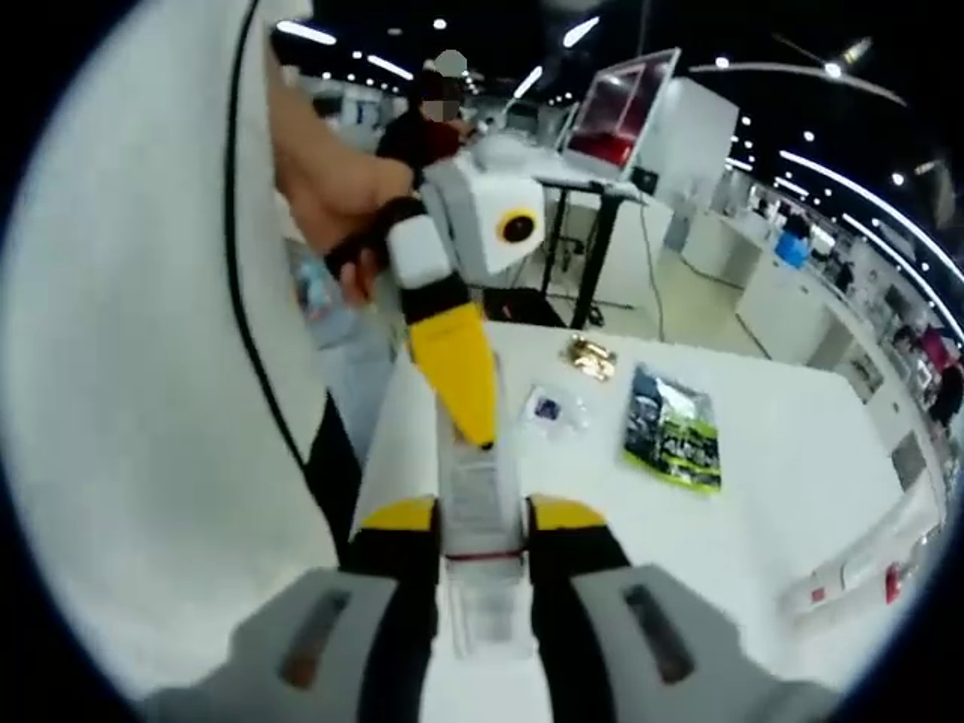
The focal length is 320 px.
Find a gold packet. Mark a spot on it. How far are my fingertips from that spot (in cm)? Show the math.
Where the fingertips would meet: pixel (509, 486), depth ≈ 12.8 cm
Gold packet: pixel (591, 357), depth ≈ 35.8 cm
Ahead = object depth - fingertip depth = 35.8 - 12.8 = 23.0 cm
Right of the fingertips ≈ 11.6 cm
Down from the fingertips ≈ -5.5 cm
Distance = sqrt(ahead^2 + right^2 + down^2) = sqrt(23.0^2 + 11.6^2 + (-5.5)^2) = 26.3 cm
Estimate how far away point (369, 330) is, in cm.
64.8
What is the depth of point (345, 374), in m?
0.566
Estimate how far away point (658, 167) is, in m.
2.956
